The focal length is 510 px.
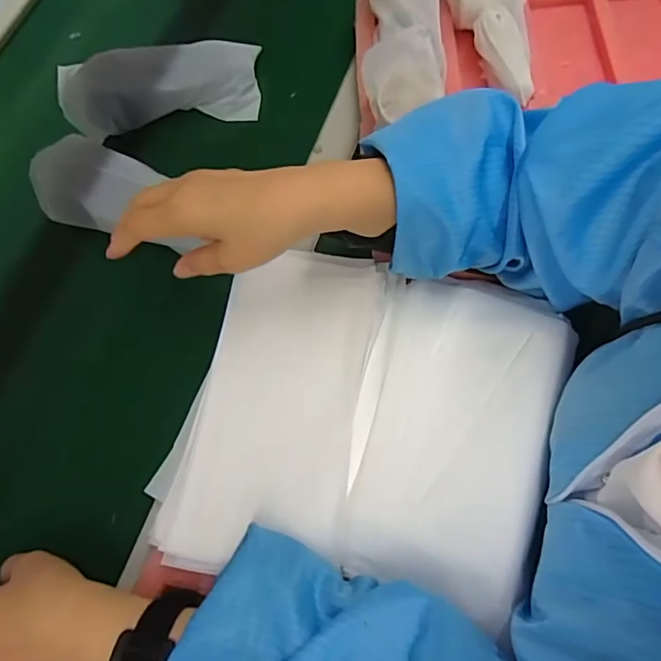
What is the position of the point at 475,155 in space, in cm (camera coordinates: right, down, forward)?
(10.1, -12.1, 34.1)

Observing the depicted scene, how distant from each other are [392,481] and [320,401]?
80 millimetres

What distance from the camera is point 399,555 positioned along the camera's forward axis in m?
0.357

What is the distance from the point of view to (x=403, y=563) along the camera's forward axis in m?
0.355

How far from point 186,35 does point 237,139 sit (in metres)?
0.112

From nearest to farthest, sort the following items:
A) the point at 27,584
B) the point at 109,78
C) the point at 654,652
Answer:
the point at 654,652
the point at 27,584
the point at 109,78

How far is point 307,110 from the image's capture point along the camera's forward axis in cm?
54.6

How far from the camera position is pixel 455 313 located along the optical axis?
40.1 centimetres

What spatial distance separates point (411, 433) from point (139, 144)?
0.411 metres

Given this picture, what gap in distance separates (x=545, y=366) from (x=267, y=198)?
0.802 ft

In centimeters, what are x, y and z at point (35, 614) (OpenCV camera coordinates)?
(-17.9, 17.4, 33.0)

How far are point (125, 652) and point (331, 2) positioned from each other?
64.1 centimetres

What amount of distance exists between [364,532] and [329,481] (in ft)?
0.141

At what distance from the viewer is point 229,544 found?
36.5 centimetres

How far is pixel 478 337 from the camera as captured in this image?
15.52 inches

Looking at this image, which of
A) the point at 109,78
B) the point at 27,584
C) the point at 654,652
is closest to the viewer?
the point at 654,652

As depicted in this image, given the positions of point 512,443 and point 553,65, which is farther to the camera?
point 553,65

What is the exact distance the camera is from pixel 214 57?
0.520 meters

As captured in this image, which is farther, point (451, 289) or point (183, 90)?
point (183, 90)

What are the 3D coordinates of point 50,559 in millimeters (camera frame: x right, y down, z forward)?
(-193, 159, 374)

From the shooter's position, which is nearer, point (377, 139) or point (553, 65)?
point (377, 139)

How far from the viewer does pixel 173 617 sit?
33.4cm

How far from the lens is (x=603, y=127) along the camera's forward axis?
274 mm
